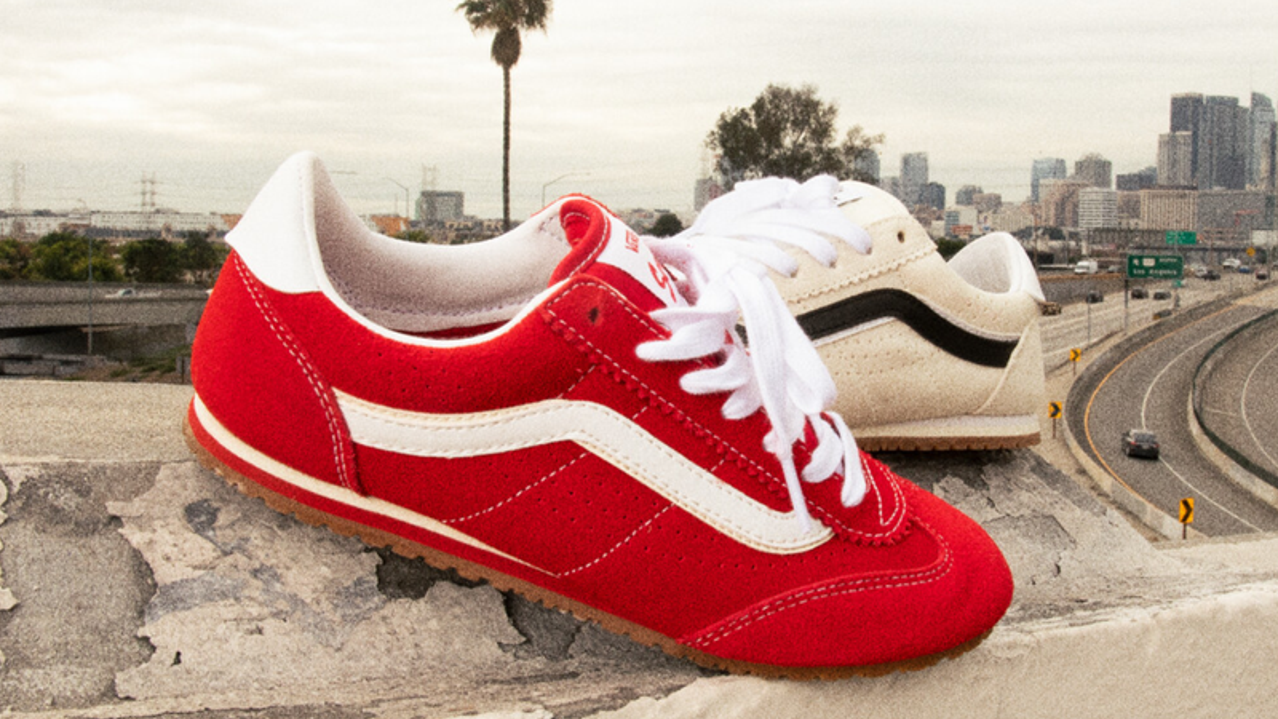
<question>Depth of the red sneaker at pixel (x=579, y=436) from the viewer?</question>
<answer>39.5 centimeters.</answer>
<question>What gripper opening do I need for the red sneaker at pixel (x=579, y=436)?</question>
<answer>11.1 centimeters.</answer>
<question>Please work out how wide the cream sneaker at pixel (x=893, y=310) is.</question>
<answer>10.6 centimeters.</answer>
<question>Is it the gum rubber sole at pixel (x=539, y=591) or the cream sneaker at pixel (x=893, y=310) that's closer to the camera?</question>
<answer>The gum rubber sole.</answer>
<question>Estimate the true distance between the white side stripe at pixel (x=599, y=443) and the gum rubber sole at pixel (x=539, y=591).</question>
<answer>5.2 centimeters.</answer>
<question>How big is the gum rubber sole at pixel (x=539, y=591) along its longest side?</question>
<answer>25.3 centimeters.</answer>
